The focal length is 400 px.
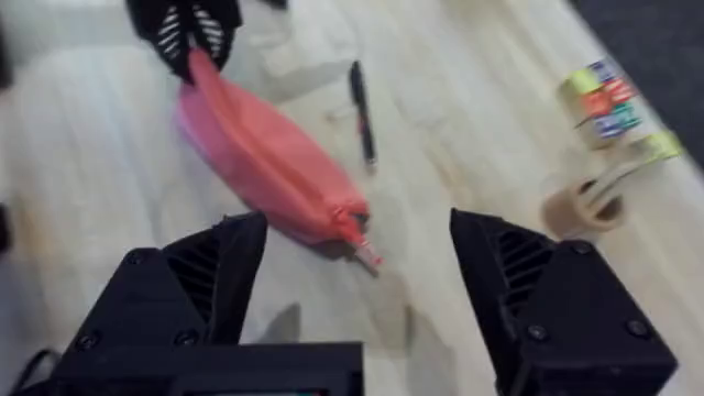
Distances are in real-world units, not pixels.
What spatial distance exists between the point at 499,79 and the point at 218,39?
1.115 feet

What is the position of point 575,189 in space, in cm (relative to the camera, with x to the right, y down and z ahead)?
(21.7, -0.3, 39.9)

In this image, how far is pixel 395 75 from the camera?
491mm

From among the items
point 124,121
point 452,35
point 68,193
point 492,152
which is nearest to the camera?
point 68,193

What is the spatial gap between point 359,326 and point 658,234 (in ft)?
1.174

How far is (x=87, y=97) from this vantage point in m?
0.426

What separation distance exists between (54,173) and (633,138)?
0.638 meters

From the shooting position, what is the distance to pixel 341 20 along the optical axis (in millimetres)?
512

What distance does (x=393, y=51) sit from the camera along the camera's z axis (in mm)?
504

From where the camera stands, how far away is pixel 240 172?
0.361 metres

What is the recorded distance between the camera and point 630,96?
504mm

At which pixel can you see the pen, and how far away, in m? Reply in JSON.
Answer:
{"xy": [361, 110], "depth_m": 0.461}

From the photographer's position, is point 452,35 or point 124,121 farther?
point 452,35

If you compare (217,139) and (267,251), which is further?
(267,251)

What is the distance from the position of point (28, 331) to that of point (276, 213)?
23.2cm

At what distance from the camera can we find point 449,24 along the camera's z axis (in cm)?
53.4

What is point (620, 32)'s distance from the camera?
1826 mm

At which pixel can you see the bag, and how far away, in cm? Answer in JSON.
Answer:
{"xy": [264, 154], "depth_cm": 34.8}

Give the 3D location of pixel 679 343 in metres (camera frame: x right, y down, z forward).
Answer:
(0.330, 0.155, 0.411)
